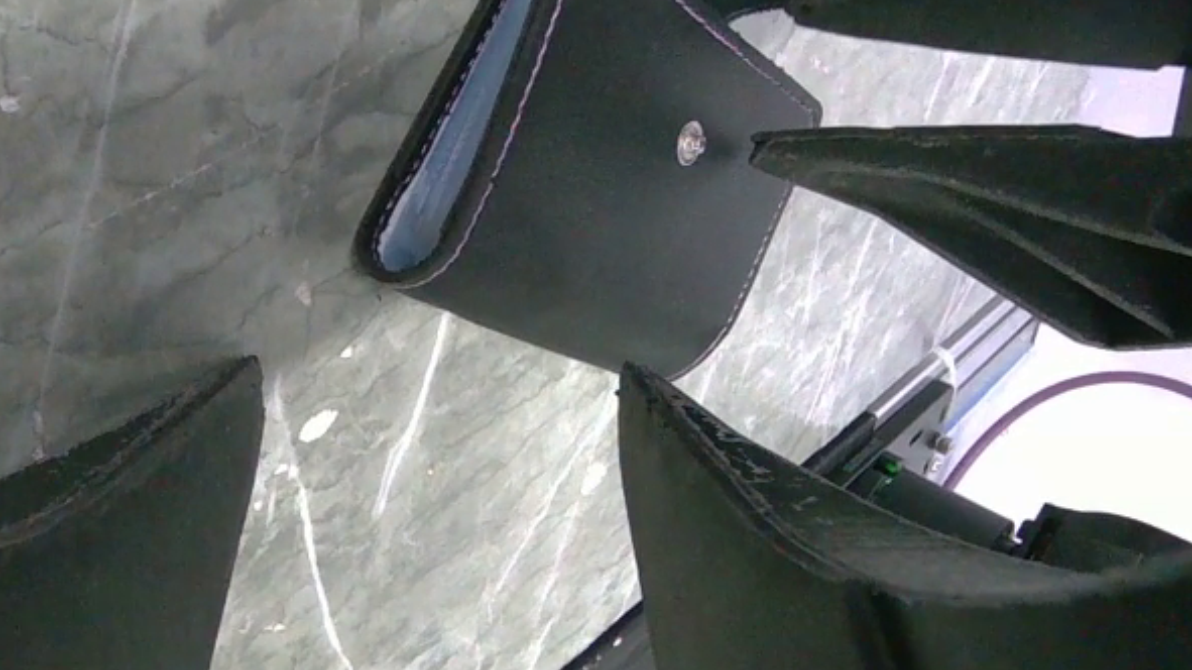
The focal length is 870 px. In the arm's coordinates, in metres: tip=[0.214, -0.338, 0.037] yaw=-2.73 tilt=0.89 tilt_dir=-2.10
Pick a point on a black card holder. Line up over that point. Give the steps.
Black card holder: at (571, 214)
Going straight down, the gripper lands at: (348, 331)
Offset right in the picture ~ 0.033 m
Offset up in the picture ~ 0.023 m
Picture right, in the arm's axes = (cos(yaw), sin(yaw)) = (cos(-2.73), sin(-2.73)) = (-0.916, -0.400)
Picture up, in the arm's axes = (-sin(yaw), cos(yaw)) = (0.400, -0.916)
Move = offset right * picture right + offset up * picture up = 0.033 * (-0.916, -0.400) + 0.023 * (0.400, -0.916) = (-0.021, -0.034) m
Target = tip + move = (0.214, -0.338) + (-0.021, -0.034) = (0.193, -0.372) m
Length of the move = sqrt((-0.021)**2 + (-0.034)**2) = 0.040 m
Lined up to begin with (within 0.02 m)? 0.040 >= 0.02, so no
